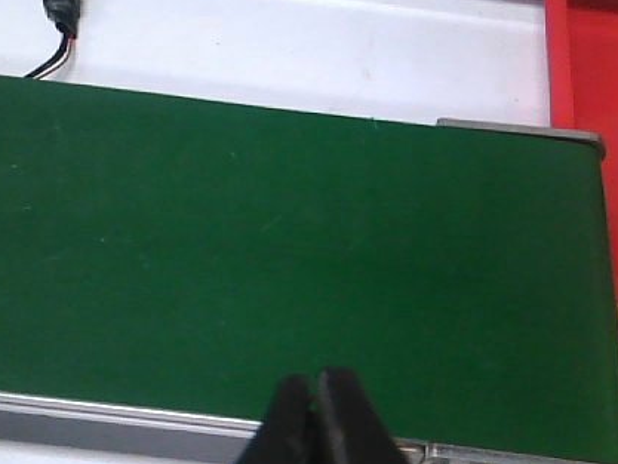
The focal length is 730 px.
Measured in 3D, the distance from the point at (113, 57) to the point at (202, 226) is 187 millimeters.
Measured in 3D, the distance from the point at (372, 399) to the point at (603, 455) is 86 millimeters.
Measured in 3D, the distance from the point at (273, 101) to the point at (263, 234) is 148 millimeters.
For the point at (603, 455) versus the point at (202, 226), the deeper object is the point at (202, 226).
The nearer to the camera, of the point at (113, 57) and the point at (372, 399), is the point at (372, 399).
Between the point at (263, 234) and the point at (273, 101), the nearer to the camera turns out to be the point at (263, 234).
